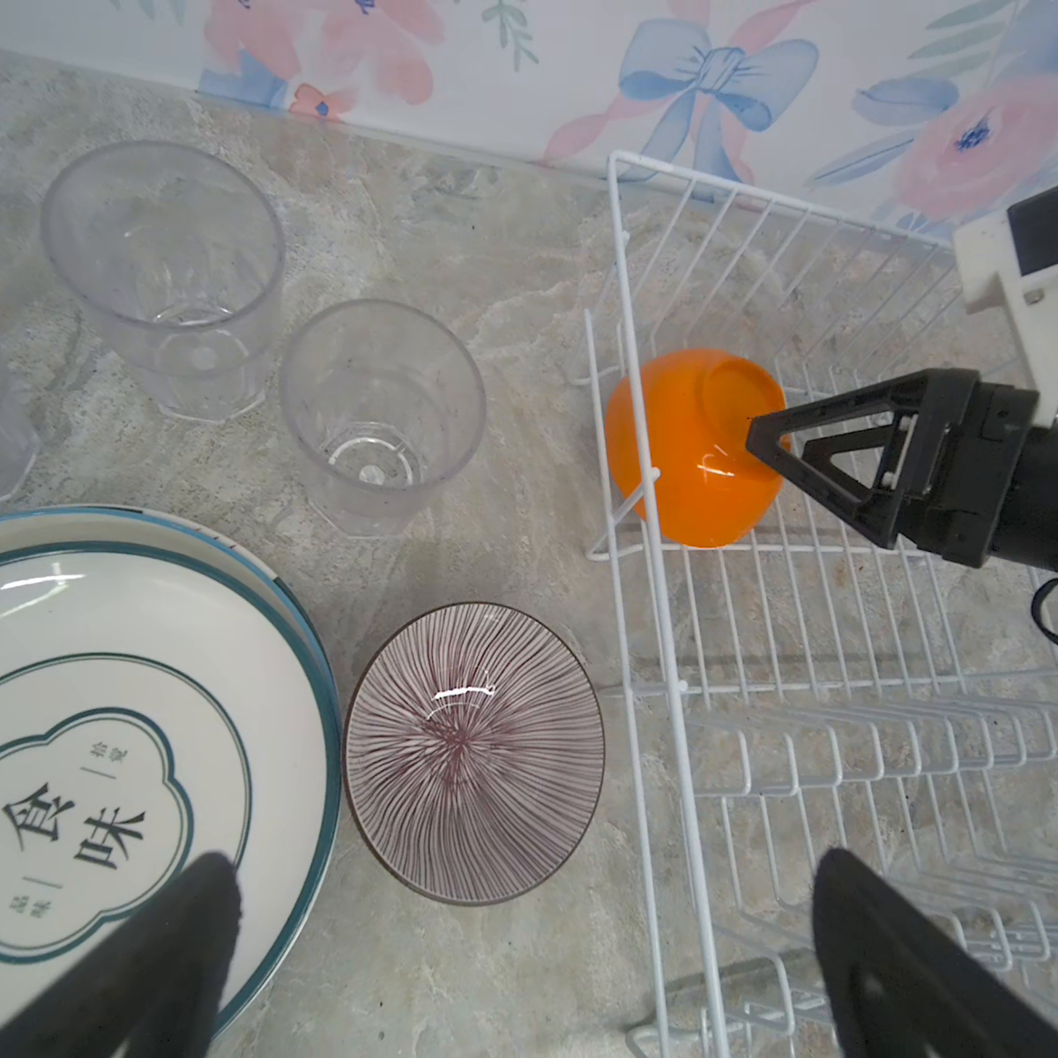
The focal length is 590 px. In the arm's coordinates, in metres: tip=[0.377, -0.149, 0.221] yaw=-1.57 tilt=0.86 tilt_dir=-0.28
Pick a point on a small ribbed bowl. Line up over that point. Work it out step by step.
Small ribbed bowl: pixel (472, 750)
Going straight down, the gripper lands at: (391, 820)
Offset right in the picture ~ 0.041 m
Offset up in the picture ~ 0.027 m
Picture right, in the arm's axes = (cos(yaw), sin(yaw)) = (cos(-1.57), sin(-1.57)) = (0.001, -1.000)
Picture up, in the arm's axes = (-sin(yaw), cos(yaw)) = (1.000, 0.001)
Move = offset right * picture right + offset up * picture up = 0.041 * (0.001, -1.000) + 0.027 * (1.000, 0.001) = (0.027, -0.041) m
Target = tip + move = (0.377, -0.149) + (0.027, -0.041) = (0.404, -0.190) m
Distance to move = sqrt(0.027**2 + (-0.041)**2) = 0.049 m
Lined up before the move (within 0.02 m)? 0.049 >= 0.02, so no
